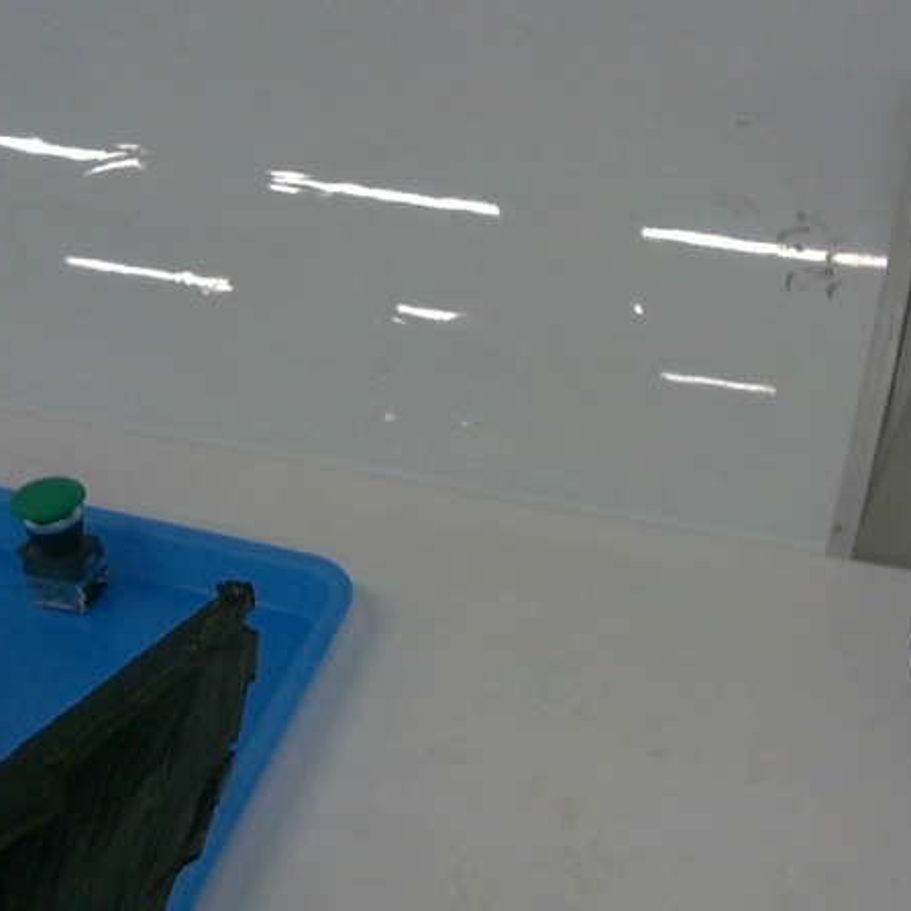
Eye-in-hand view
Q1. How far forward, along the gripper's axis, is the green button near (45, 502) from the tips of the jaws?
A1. 28.3 cm

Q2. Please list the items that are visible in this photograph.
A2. A push button, a tray, a dark gripper finger, a pale table surface and a glossy panel are visible.

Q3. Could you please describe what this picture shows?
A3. The picture shows a green push button resting in a blue tray on a pale surface, with a dark, rough-edged gripper finger in the foreground and a glossy grey panel reflecting lights behind.

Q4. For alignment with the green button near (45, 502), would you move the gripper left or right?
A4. left

